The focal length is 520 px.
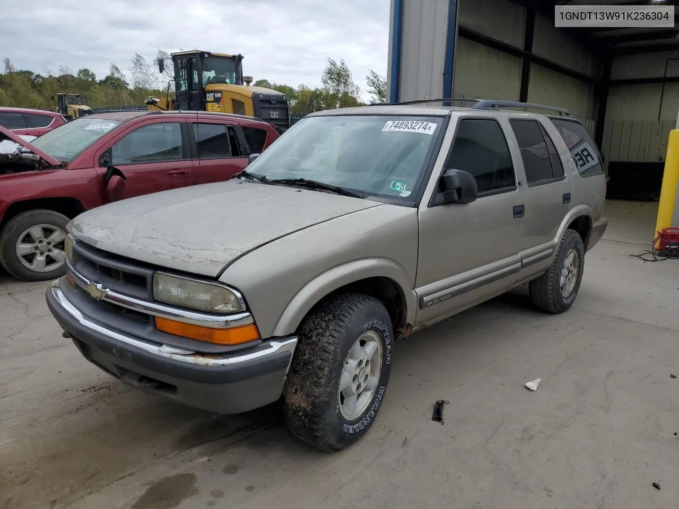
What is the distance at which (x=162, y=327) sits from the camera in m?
2.34

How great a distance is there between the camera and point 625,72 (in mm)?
16656

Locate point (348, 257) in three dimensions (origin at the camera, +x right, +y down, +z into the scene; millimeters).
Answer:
(44, 15, 2631)

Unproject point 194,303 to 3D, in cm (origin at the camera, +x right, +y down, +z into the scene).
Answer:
(-63, 21, 226)

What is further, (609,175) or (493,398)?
(609,175)

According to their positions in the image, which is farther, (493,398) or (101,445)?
(493,398)

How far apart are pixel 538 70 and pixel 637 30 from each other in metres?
3.23

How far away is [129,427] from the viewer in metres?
2.94

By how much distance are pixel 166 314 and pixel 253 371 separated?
46cm

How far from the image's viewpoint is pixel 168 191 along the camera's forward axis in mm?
3529

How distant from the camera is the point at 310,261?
2.43 m

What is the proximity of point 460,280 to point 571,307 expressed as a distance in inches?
94.4

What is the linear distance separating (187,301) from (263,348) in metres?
0.39

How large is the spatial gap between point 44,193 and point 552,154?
4.90 meters

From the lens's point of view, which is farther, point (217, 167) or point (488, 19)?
point (488, 19)

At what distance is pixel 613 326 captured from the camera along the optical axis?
15.5 ft

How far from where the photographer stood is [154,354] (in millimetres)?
2262

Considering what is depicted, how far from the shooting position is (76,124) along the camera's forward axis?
6363mm

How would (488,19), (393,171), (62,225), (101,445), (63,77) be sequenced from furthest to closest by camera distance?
(63,77), (488,19), (62,225), (393,171), (101,445)

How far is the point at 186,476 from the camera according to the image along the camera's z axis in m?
2.55

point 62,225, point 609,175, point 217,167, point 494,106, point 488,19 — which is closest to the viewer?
point 494,106

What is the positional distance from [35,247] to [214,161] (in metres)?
2.22

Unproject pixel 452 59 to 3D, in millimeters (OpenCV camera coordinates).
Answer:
(1731, -2980, 8008)
